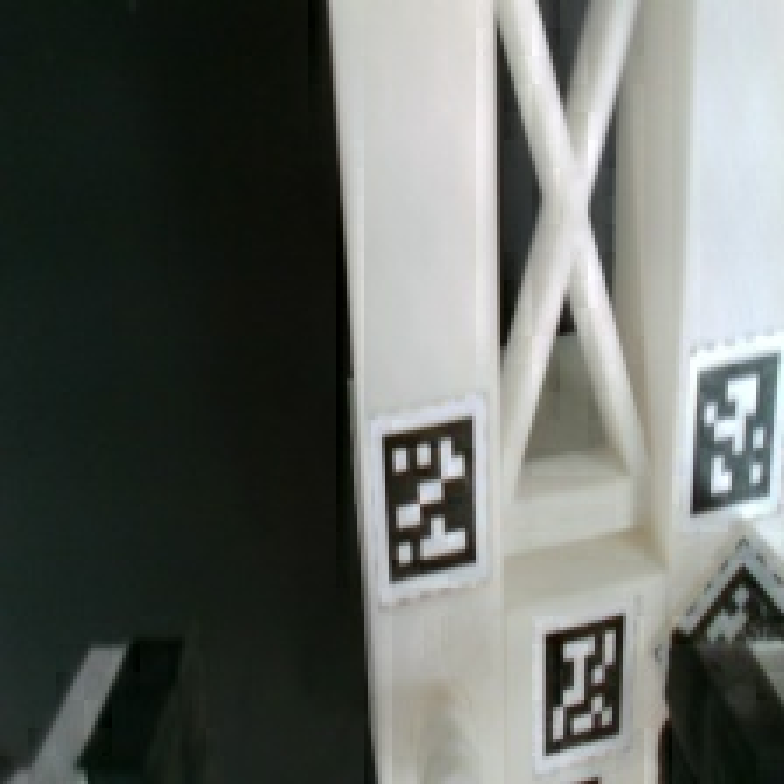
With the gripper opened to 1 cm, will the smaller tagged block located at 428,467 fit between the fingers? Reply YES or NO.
NO.
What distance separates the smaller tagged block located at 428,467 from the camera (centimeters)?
12.4 cm.
